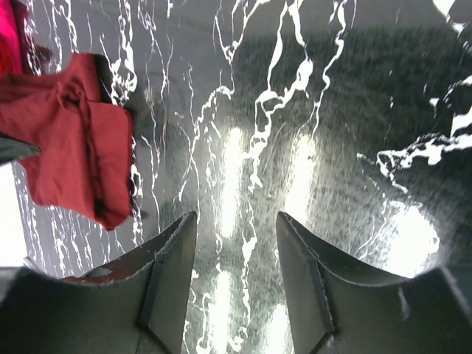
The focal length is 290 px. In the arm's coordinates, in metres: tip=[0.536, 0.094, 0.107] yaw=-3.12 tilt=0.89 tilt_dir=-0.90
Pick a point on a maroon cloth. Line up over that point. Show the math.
Maroon cloth: pixel (54, 112)
Going straight down, the gripper lands at: (311, 184)
Gap right in the picture ≈ -0.376 m
Gap up in the picture ≈ 0.064 m
Picture right, in the arm's axes = (cos(yaw), sin(yaw)) = (cos(-3.12), sin(-3.12)) = (-1.000, -0.022)
Picture up, in the arm's axes = (-sin(yaw), cos(yaw)) = (0.022, -1.000)
Move = gap right * picture right + gap up * picture up = -0.376 * (-1.000, -0.022) + 0.064 * (0.022, -1.000) = (0.377, -0.056) m
New position = tip + move = (0.536, 0.094) + (0.377, -0.056) = (0.913, 0.038) m
Length of the move = sqrt(0.377^2 + (-0.056)^2) = 0.381 m
Lined up before moving (within 0.02 m)? 0.381 >= 0.02, so no
